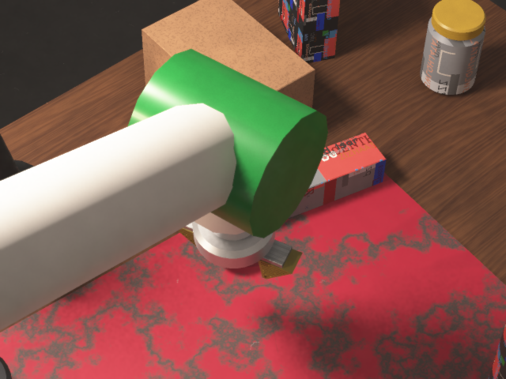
The jar seen at (x=453, y=46) — depth (m)?
Depth: 1.26 m.
What is the distance between the spot at (x=336, y=153) and the jar seen at (x=453, y=46), measured point to point (m)?
0.18 m or so.
Camera-to-spot at (x=212, y=255) range (m)?
Somewhere near 0.98 m.
At what distance from the camera does the spot at (x=207, y=11) appear (m)?
The spot at (x=207, y=11) sits about 1.28 m away.
Pick the nearer of the spot at (x=279, y=273) and the spot at (x=299, y=91).
the spot at (x=279, y=273)
Can you tell me which is farther away, the spot at (x=449, y=349) or the spot at (x=247, y=15)?
It's the spot at (x=247, y=15).
